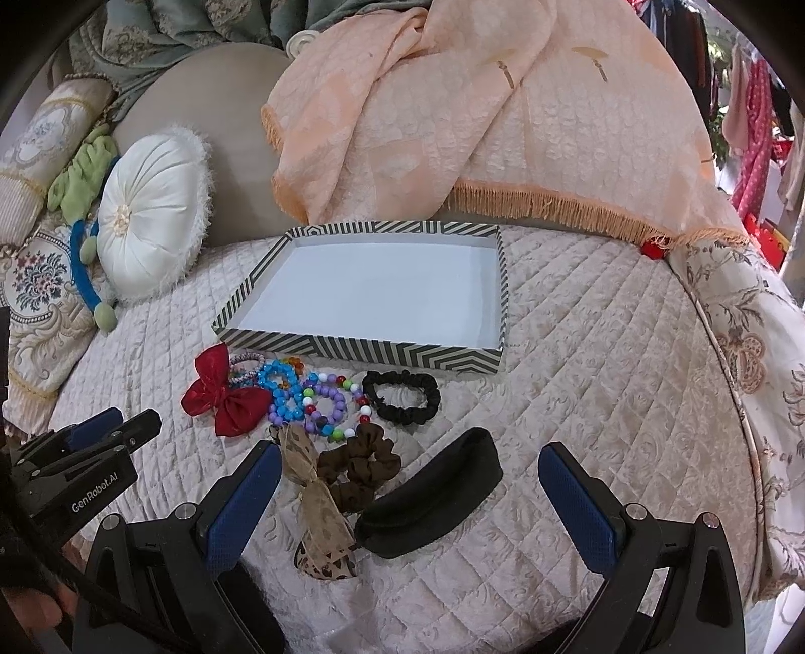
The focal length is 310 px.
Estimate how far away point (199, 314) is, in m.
0.41
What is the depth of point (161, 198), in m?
0.38
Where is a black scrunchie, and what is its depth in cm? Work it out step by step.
Location: (417, 380)
Opposite edges: (368, 398), (439, 396)
Size in the image = √((439 − 368)² + (398 − 396)²) = 71 px
True size ≈ 6.1 cm
Distance = focal length × true size / size in the image = 310 × 6.1 / 71 = 26.6 cm
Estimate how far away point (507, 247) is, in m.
0.41
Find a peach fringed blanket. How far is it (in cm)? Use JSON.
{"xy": [554, 109], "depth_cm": 30.1}
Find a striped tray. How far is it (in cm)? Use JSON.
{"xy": [412, 355], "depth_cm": 27.9}
